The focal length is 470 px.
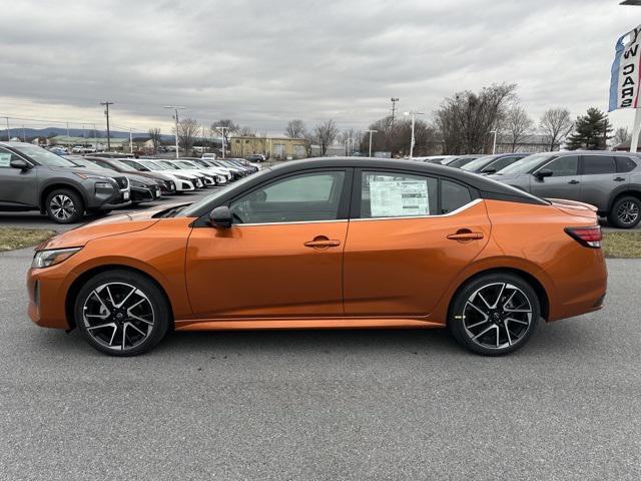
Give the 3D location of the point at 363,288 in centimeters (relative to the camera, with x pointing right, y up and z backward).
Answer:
(33, -36, -356)

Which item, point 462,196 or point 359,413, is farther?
point 462,196

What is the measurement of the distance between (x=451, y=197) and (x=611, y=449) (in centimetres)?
195

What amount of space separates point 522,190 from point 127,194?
10.1 metres

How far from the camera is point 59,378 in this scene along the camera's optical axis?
3330mm

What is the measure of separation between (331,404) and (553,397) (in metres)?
1.50

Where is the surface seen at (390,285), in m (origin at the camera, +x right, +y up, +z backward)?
(0.53, -0.34, -3.57)

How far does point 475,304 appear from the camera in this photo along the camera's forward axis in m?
3.67

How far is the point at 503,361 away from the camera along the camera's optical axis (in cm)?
367

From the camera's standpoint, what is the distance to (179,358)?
12.0 feet

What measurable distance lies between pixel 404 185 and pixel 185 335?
2.30 m

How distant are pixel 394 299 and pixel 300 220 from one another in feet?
3.10

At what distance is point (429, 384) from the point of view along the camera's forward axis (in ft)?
10.8

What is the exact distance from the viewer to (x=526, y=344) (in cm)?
396

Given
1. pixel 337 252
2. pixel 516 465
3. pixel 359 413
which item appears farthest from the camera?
pixel 337 252

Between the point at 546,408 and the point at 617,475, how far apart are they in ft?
2.13

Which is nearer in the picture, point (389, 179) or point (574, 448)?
point (574, 448)

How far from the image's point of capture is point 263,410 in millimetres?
2955

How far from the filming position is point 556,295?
3.65m

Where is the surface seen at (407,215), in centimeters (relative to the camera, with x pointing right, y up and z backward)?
(68, 19, -364)

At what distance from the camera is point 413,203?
3.67 meters

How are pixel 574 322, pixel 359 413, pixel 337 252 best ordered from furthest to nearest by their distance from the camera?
pixel 574 322 > pixel 337 252 > pixel 359 413

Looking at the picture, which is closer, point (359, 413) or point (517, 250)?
point (359, 413)
